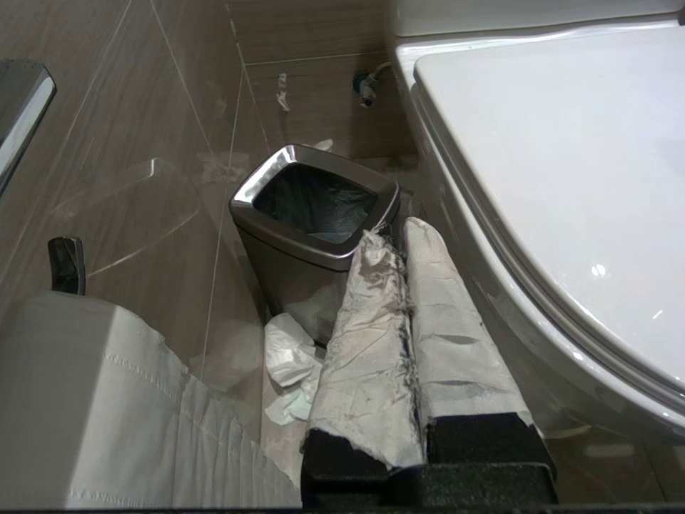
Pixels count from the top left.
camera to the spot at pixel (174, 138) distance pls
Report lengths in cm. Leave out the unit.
53.9

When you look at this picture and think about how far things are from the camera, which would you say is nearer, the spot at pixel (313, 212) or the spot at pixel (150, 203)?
spot at pixel (150, 203)

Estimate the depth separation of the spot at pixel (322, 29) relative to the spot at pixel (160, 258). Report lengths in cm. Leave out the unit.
47.5

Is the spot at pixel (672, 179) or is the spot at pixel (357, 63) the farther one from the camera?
spot at pixel (357, 63)

